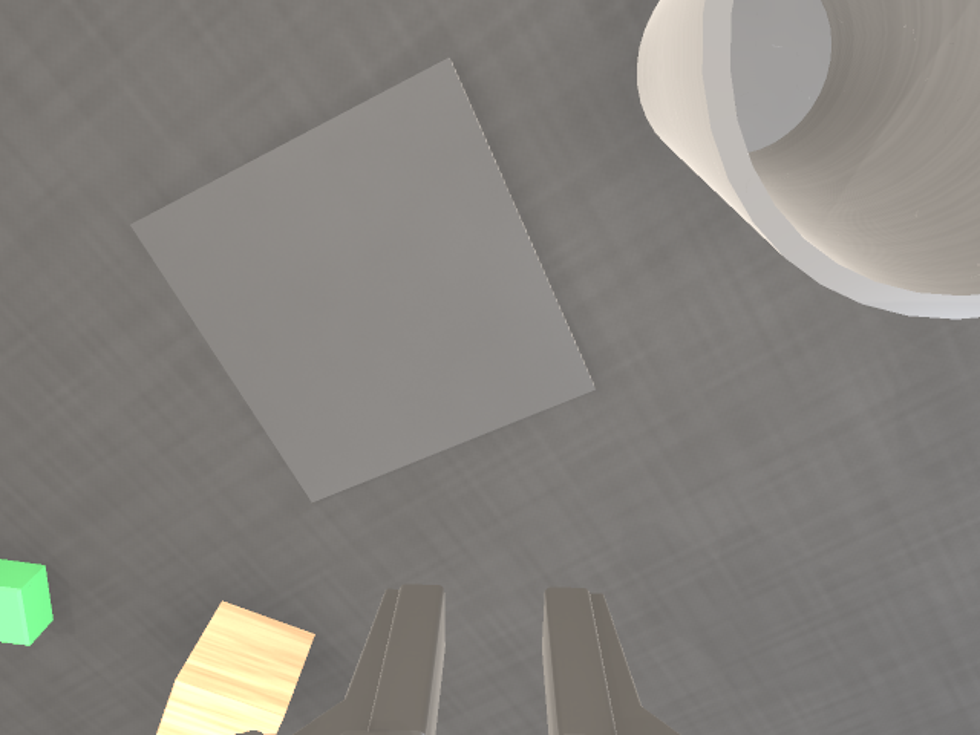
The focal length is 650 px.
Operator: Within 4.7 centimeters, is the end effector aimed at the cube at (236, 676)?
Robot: no
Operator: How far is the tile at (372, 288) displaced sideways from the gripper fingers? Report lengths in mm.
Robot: Approximately 35 millimeters left.
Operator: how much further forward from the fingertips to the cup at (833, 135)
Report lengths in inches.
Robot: 2.3 inches ahead.
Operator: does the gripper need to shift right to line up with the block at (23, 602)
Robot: no
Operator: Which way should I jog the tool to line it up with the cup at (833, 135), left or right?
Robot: Right for the cup at (833, 135).
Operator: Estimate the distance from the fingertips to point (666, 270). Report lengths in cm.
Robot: Roughly 10.6 centimeters.
